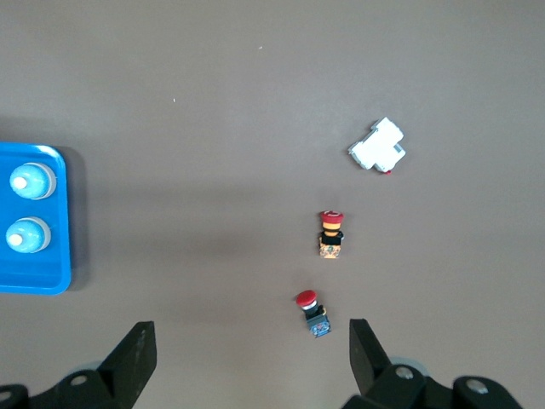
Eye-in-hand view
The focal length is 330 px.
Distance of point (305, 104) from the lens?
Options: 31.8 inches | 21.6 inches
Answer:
21.6 inches
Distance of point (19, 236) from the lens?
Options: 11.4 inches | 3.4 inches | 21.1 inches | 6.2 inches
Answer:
21.1 inches
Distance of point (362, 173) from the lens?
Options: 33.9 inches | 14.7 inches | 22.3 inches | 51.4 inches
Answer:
22.3 inches
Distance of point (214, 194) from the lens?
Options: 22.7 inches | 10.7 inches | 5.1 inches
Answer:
22.7 inches
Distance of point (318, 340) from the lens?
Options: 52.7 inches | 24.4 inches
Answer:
24.4 inches
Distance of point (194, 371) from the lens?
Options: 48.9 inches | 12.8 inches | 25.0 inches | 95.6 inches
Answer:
25.0 inches
